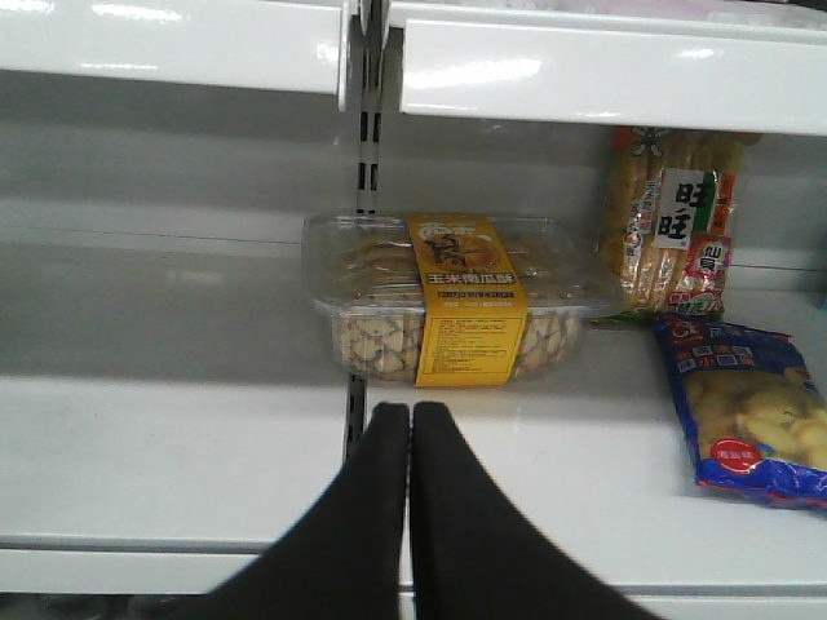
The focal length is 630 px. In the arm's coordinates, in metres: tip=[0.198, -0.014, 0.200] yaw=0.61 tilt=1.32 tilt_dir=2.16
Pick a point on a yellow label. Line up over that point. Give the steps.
Yellow label: pixel (474, 296)
Going straight down, the gripper lands: below the picture
Gap right in the picture ≈ 0.059 m
Gap up in the picture ≈ 0.282 m
Picture right, in the arm's axes = (cos(yaw), sin(yaw)) = (cos(0.61), sin(0.61)) = (0.820, 0.573)
Picture up, in the arm's axes = (-sin(yaw), cos(yaw)) = (-0.573, 0.820)
Move = gap right × picture right + gap up × picture up = 0.059 × (0.820, 0.573) + 0.282 × (-0.573, 0.820) = (-0.113, 0.265) m
Target = tip + move = (0.198, -0.014) + (-0.113, 0.265) = (0.085, 0.251) m
Length of the move = √((-0.113)² + 0.265²) = 0.288 m
Lined up before the move (within 0.02 m)? 0.288 ≥ 0.02, so no
